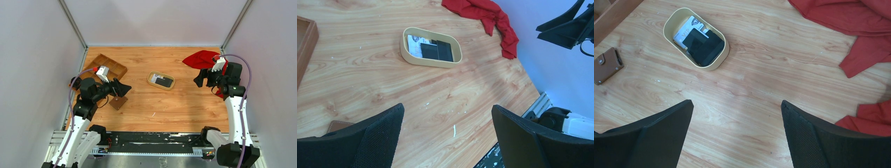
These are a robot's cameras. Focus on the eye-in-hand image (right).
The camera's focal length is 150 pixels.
How far does the whitish printed card at (687, 30) sit from the gripper fingertips?
Answer: 351 mm
How far does the black card at (704, 47) sit from the gripper fingertips?
Answer: 287 mm
